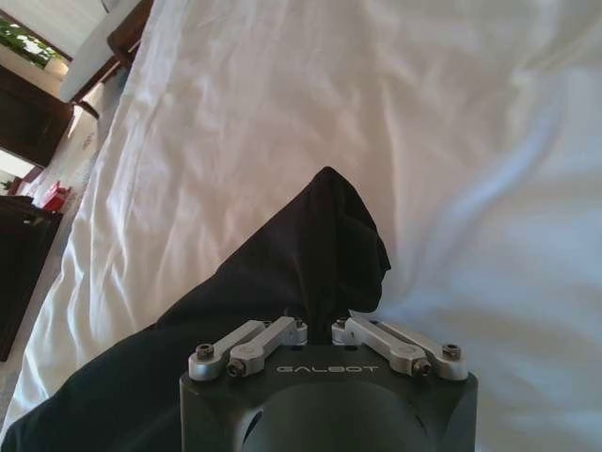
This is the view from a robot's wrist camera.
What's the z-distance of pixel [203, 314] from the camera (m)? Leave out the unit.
0.31
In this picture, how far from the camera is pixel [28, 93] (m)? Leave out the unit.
4.15
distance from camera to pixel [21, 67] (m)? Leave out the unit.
4.20
